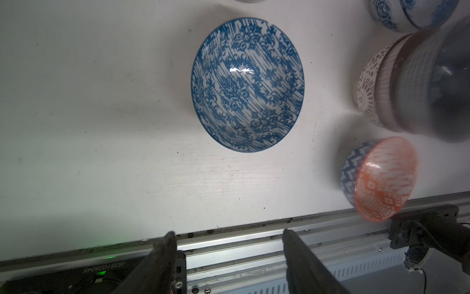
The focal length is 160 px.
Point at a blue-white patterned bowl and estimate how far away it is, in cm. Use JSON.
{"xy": [247, 77], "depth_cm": 20.4}
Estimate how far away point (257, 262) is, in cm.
26.8
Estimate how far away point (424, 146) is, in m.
0.33
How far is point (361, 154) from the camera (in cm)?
22.4
